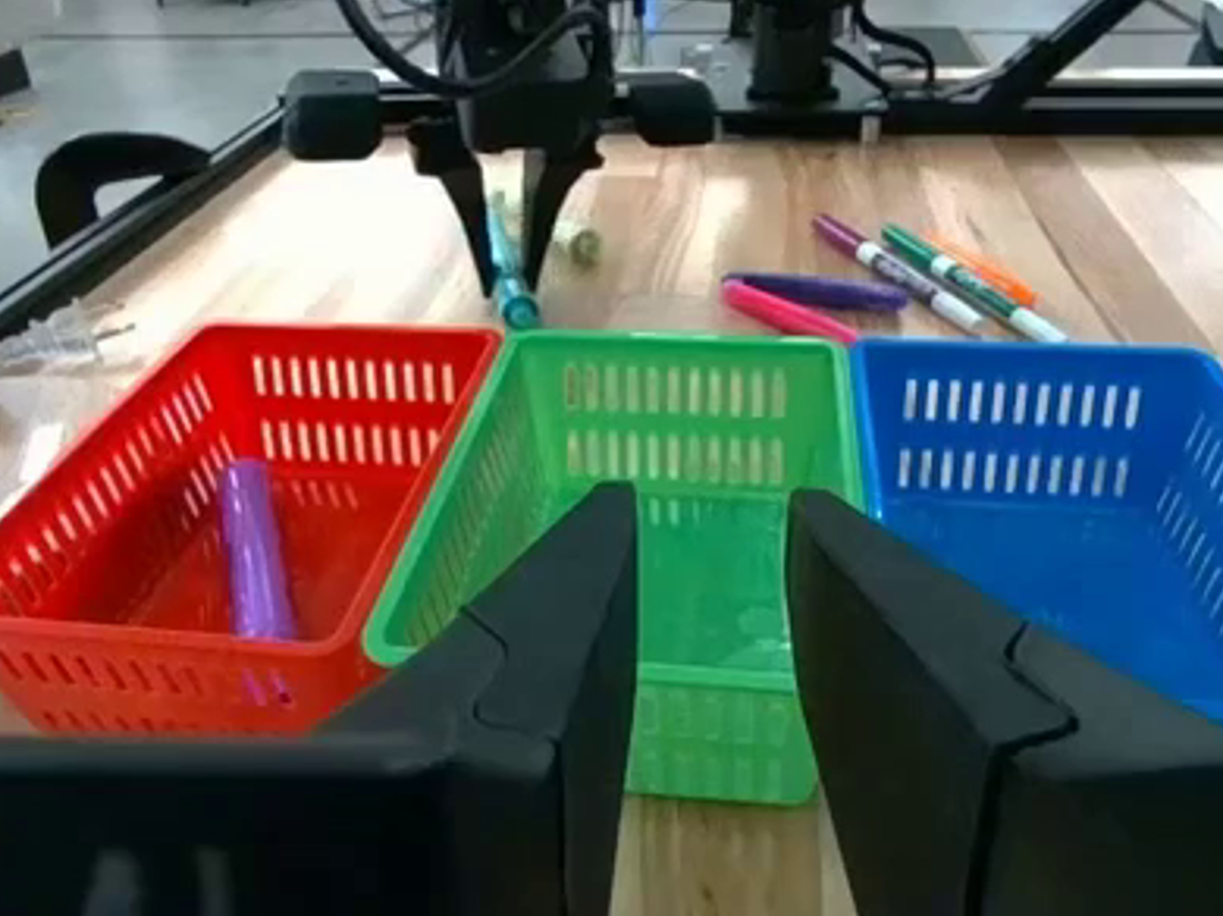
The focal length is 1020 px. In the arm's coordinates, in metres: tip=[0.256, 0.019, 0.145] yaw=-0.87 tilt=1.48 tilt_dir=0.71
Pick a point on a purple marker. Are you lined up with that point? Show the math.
Purple marker: pixel (249, 544)
Spot straight below the gripper: below the picture
Gap right in the picture ≈ -0.135 m
Gap up in the picture ≈ 0.166 m
Picture right, in the arm's axes = (cos(yaw), sin(yaw)) = (cos(-0.87), sin(-0.87)) = (0.645, -0.764)
Picture up, in the arm's axes = (-sin(yaw), cos(yaw)) = (0.764, 0.645)
Move = gap right × picture right + gap up × picture up = -0.135 × (0.645, -0.764) + 0.166 × (0.764, 0.645) = (0.040, 0.210) m
Goal = tip + move = (0.256, 0.019) + (0.040, 0.210) = (0.296, 0.229) m
Length of the move = √(0.040² + 0.210²) = 0.214 m
Lined up (within 0.02 m)? 0.214 ≥ 0.02, so no
